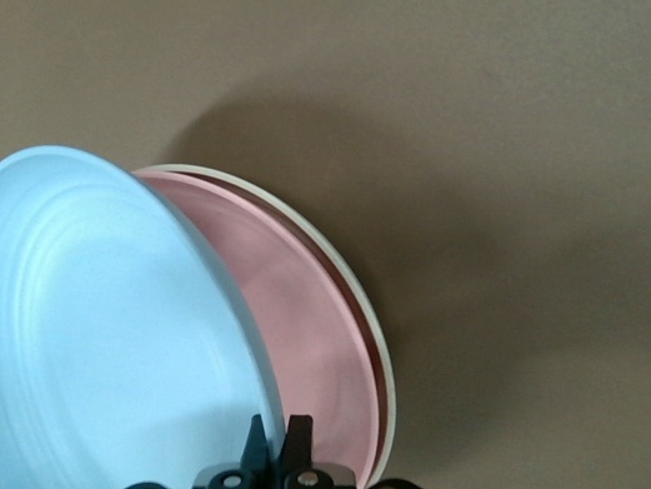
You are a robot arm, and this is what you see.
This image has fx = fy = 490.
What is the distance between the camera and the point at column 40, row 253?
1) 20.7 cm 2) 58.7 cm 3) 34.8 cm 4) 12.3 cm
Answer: 1
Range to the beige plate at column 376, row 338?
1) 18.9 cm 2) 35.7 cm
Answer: 1
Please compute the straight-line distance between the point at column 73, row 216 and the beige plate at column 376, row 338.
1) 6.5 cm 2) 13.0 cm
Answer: 2
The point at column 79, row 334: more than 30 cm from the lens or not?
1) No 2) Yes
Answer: 1
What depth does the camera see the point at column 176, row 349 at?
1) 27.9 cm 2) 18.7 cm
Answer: 2
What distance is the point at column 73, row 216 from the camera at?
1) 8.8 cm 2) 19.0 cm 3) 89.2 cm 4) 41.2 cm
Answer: 2
